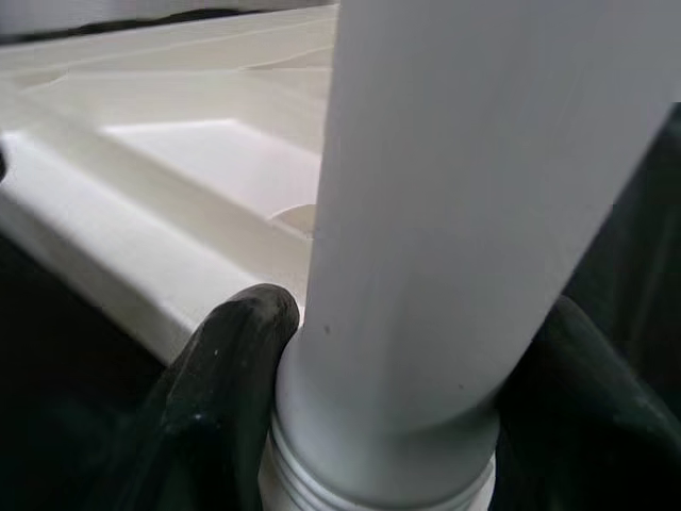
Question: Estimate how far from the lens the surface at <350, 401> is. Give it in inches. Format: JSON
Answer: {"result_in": 2.5}

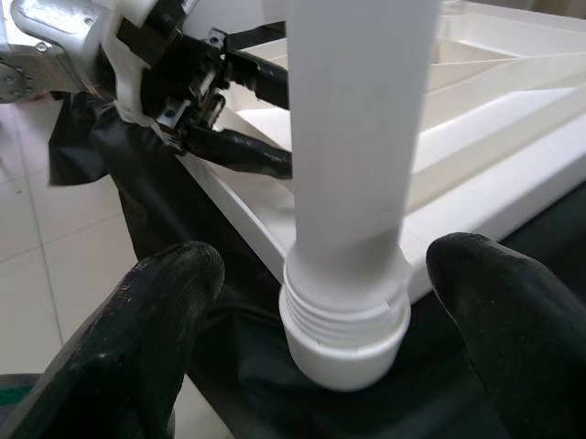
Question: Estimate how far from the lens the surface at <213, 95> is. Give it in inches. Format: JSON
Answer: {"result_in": 8.7}

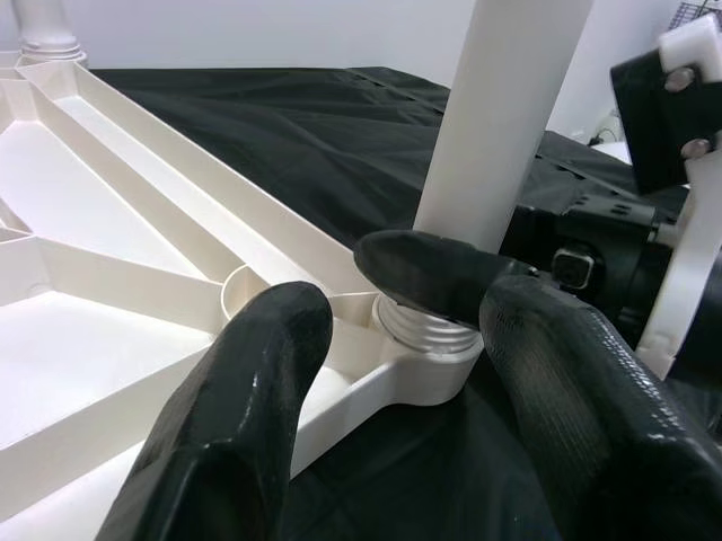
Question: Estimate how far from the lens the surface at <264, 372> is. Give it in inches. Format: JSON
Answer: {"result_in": 2.5}

